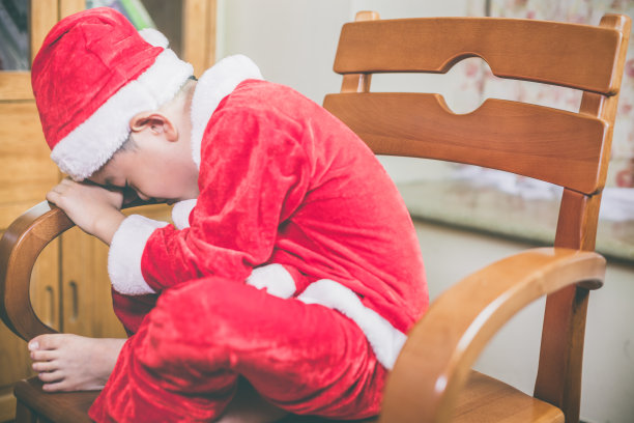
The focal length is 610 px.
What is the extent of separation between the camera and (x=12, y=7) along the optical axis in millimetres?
1245

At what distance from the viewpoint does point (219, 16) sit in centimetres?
166

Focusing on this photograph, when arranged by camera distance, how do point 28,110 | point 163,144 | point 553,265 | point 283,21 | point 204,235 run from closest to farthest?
point 553,265
point 204,235
point 163,144
point 28,110
point 283,21

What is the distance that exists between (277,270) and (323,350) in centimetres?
13

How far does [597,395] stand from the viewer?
117cm

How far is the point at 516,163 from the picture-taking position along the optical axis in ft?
2.54

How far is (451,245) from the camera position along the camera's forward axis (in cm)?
136

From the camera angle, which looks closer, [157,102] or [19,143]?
[157,102]

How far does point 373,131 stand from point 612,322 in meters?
0.61

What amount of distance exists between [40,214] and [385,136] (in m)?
0.48

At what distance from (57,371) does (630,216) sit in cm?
117

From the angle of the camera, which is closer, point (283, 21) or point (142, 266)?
point (142, 266)

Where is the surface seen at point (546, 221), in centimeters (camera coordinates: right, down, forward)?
(47, 2, 125)

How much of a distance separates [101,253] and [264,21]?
696 millimetres

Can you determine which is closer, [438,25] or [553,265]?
[553,265]

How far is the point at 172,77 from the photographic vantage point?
738mm

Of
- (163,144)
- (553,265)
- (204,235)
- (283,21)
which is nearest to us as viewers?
(553,265)

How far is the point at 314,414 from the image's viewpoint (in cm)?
61

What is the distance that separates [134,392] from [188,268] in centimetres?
13

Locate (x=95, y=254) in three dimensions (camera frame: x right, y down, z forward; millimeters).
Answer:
(-509, 99, 1404)

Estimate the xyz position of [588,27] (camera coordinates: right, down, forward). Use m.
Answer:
(0.32, -0.21, 0.71)

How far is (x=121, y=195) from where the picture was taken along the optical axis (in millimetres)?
824

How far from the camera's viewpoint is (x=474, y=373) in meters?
0.79
